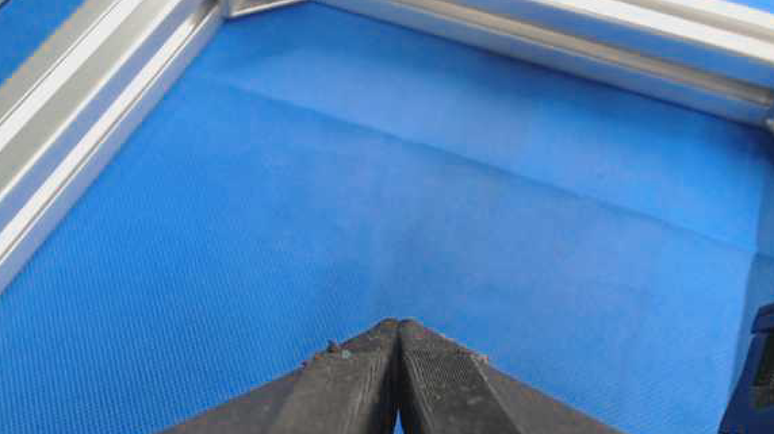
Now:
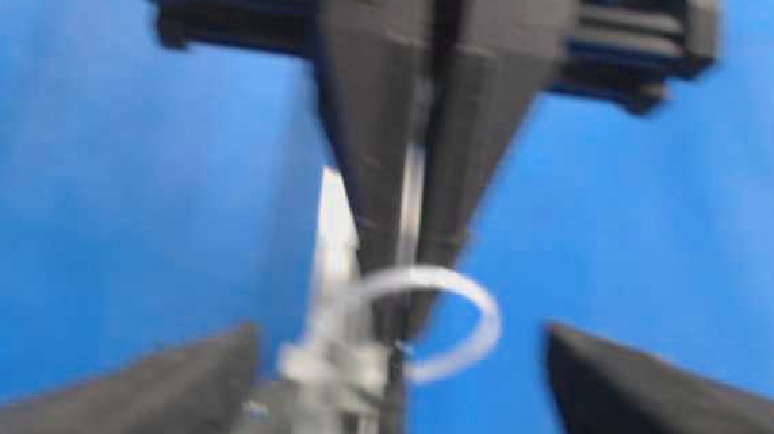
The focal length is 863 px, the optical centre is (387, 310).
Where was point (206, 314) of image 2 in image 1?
out of view
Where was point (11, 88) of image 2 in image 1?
[365, 303]
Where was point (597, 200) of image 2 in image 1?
out of view
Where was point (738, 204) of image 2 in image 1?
out of view
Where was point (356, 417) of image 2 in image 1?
out of view
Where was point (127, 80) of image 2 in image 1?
[516, 324]
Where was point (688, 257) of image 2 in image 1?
out of view
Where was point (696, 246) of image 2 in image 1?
out of view
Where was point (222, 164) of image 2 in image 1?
out of view
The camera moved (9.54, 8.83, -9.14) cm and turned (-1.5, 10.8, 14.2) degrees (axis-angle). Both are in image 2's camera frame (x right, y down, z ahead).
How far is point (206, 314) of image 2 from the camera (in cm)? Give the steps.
Match in image 1: out of view, so can't triangulate
Depth ≈ 29.1 cm
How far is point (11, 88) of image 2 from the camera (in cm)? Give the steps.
Match in image 1: (365, 303)
Lens distortion: small
With the camera's turn undone = (365, 303) rotated by (1.5, -10.8, -14.2) degrees = (197, 306)
Disparity in y = 306 − 88 = 218 px
Pixels from centre = 306 − 310 = -4 px
Depth = (focal length × move down − pixels from centre × move ahead) / disparity = (863 × 8.83 − (-4) × (-9.14)) / 218 = (7620.29 − 36.56) / 218 = 7583.73 / 218 = 34.8 cm
